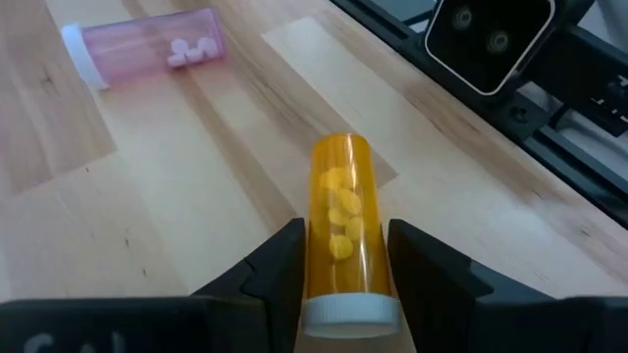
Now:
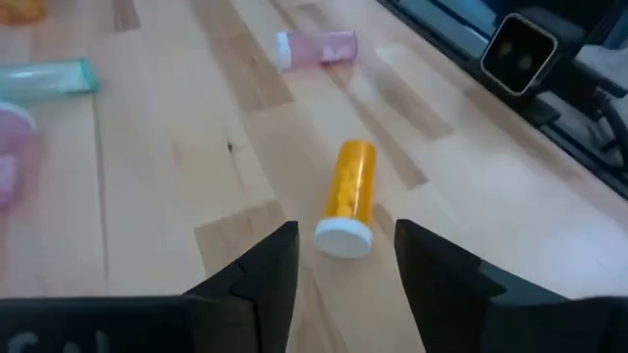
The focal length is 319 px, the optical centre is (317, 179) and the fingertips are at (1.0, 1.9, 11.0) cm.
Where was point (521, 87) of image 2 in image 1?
[494, 84]
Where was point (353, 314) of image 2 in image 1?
out of view
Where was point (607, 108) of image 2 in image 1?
out of view
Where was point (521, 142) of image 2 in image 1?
[499, 175]
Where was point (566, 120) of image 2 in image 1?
[563, 128]
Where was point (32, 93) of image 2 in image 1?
out of view
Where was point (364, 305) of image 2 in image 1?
out of view
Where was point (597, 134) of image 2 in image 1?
[619, 156]
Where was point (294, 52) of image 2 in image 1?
[112, 57]
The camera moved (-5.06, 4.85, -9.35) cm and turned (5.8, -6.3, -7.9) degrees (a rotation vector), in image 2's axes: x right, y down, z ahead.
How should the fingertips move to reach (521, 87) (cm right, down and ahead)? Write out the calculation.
Same point in image 1: (494, 84)
Lens distortion: small
Corrected for the turn = (494, 84) rotated by (-5.8, 6.3, 7.9) degrees = (548, 141)
Shift in y = 141 - 87 = 54 px
Pixels from centre = 141 - 179 = -38 px
Depth = (focal length * move down - pixels from centre * move ahead) / shift = (319 * 4.85 - (-38) * (-9.35)) / 54 = (1547.15 - 355.3) / 54 = 1191.85 / 54 = 22.1 cm
Right of the camera ≈ 14.3 cm
Down from the camera ≈ -6.5 cm
From the fingertips = (right, down, depth) - fingertips = (14.3, -6.5, 22.1) - (1.0, 1.9, 11.0) = (13.3, -8.4, 11.1) cm
Between the fingers? no
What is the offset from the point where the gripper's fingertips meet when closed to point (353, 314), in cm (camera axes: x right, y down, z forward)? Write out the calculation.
Same point in image 1: out of view, so can't triangulate
Depth by eye ≈ 14.1 cm
Right of the camera = (x - centre x) * depth / focal length = (353 - 317) * 14.1 / 319 = 1.6 cm
Down from the camera = (y - centre y) * depth / focal length = (314 - 179) * 14.1 / 319 = 6.0 cm
From the fingertips = (right, down, depth) - fingertips = (1.6, 6.0, 14.1) - (1.0, 1.9, 11.0) = (0.6, 4.1, 3.1) cm
Between the fingers? no
